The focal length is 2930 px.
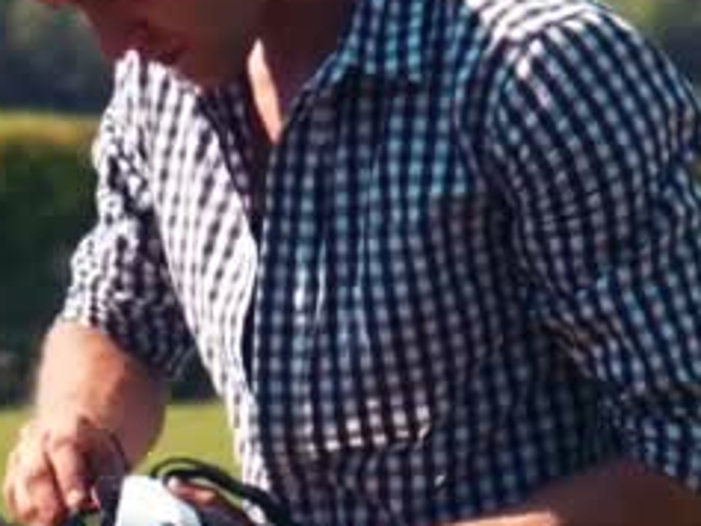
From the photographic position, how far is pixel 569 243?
2808mm

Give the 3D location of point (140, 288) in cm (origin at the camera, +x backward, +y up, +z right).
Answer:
(-340, -3, -24)

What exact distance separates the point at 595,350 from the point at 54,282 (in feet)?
49.9

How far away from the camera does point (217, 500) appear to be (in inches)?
115

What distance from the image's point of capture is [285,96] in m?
3.00

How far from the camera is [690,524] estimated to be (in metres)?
2.89

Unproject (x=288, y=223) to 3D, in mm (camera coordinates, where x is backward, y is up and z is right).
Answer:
(-2963, 40, -63)

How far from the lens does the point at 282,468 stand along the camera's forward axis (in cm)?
303

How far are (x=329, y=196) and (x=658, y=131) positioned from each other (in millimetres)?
347

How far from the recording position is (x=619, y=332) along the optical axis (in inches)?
111

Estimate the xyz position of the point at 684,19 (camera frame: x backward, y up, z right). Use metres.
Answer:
(-80.68, 6.67, 9.11)

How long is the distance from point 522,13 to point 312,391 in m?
0.44

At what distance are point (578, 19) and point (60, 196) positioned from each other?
15.2m

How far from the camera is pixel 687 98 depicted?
9.30ft

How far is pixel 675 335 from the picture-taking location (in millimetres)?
2818

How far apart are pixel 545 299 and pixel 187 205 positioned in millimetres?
473

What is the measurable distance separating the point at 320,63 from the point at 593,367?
411 mm

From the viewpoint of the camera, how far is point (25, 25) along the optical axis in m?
69.4
